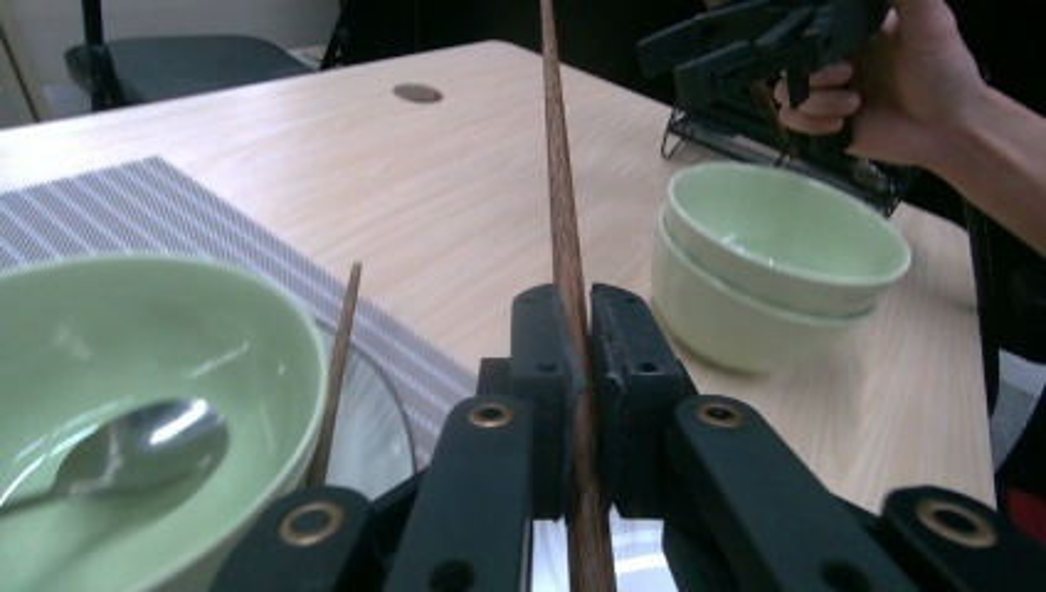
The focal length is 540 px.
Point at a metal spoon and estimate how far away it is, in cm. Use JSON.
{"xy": [161, 445], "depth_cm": 18.5}
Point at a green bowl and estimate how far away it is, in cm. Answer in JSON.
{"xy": [131, 329], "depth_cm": 18.8}
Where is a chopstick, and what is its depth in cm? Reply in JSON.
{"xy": [344, 326], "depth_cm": 22.6}
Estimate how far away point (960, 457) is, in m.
0.290
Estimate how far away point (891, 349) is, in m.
0.356
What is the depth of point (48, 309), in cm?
17.1
